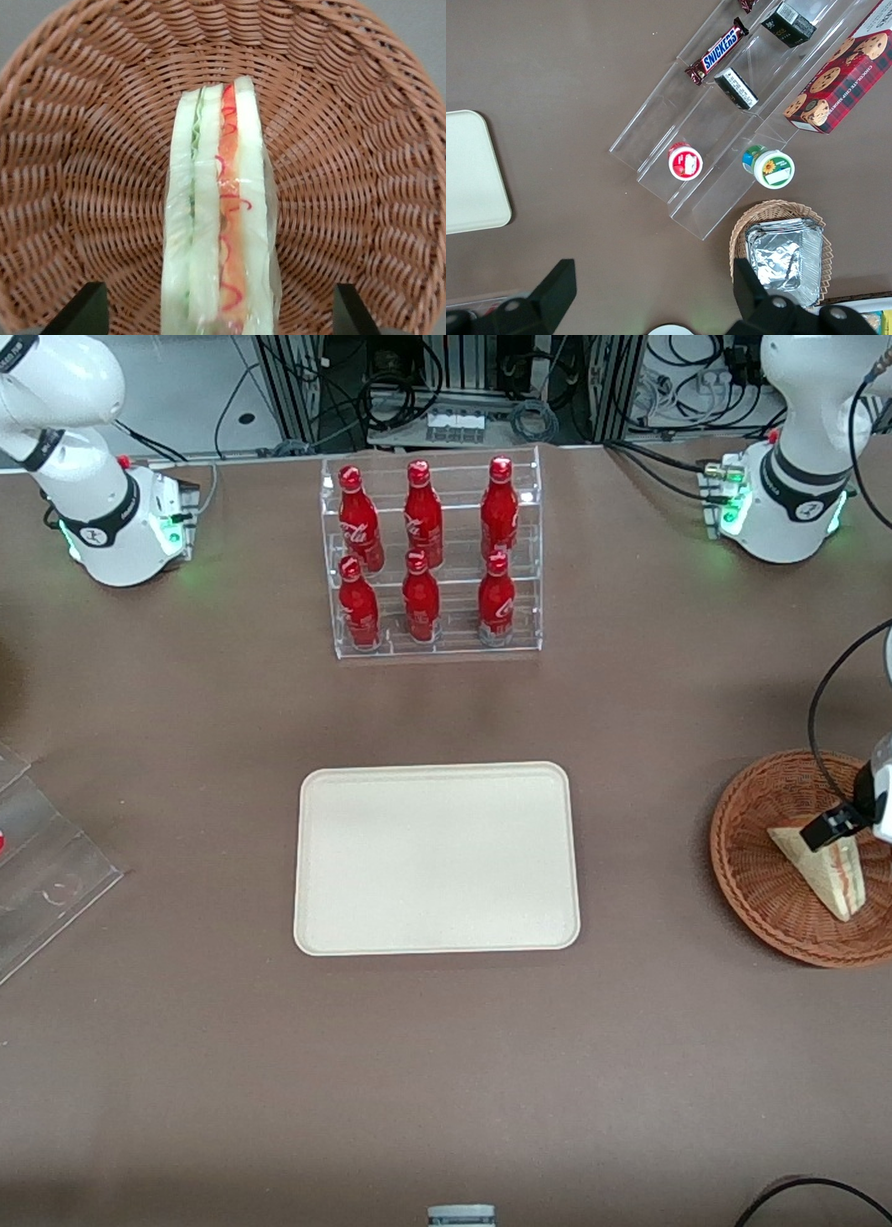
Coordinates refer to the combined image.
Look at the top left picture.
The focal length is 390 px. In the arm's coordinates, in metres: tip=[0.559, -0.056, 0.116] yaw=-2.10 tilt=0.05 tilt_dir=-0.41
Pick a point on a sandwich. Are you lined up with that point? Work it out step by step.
Sandwich: pixel (219, 251)
Spot straight below the gripper: (223, 289)
Offset right in the picture ≈ -0.001 m
Offset up in the picture ≈ 0.014 m
Picture right, in the arm's axes = (cos(yaw), sin(yaw)) = (cos(-2.10), sin(-2.10)) = (-0.505, -0.863)
Picture up, in the arm's axes = (-sin(yaw), cos(yaw)) = (0.863, -0.505)
Move = offset right · picture right + offset up · picture up = -0.001 · (-0.505, -0.863) + 0.014 · (0.863, -0.505) = (0.013, -0.006) m
New position = tip + move = (0.559, -0.056) + (0.013, -0.006) = (0.572, -0.062) m
Distance to move = √(0.013² + (-0.006)²) = 0.014 m
Lined up (within 0.02 m)? 0.014 < 0.02, so yes
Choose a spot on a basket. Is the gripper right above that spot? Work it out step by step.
Basket: pixel (59, 169)
Spot straight below the gripper: (223, 289)
Offset right in the picture ≈ -0.119 m
Offset up in the picture ≈ 0.038 m
Picture right, in the arm's axes = (cos(yaw), sin(yaw)) = (cos(-2.10), sin(-2.10)) = (-0.505, -0.863)
Picture up, in the arm's axes = (-sin(yaw), cos(yaw)) = (0.863, -0.505)
Move = offset right · picture right + offset up · picture up = -0.119 · (-0.505, -0.863) + 0.038 · (0.863, -0.505) = (0.093, 0.084) m
New position = tip + move = (0.559, -0.056) + (0.093, 0.084) = (0.652, 0.028) m
Distance to move = √(0.093² + 0.084²) = 0.125 m
Lined up (within 0.02 m)? 0.125 ≥ 0.02, so no
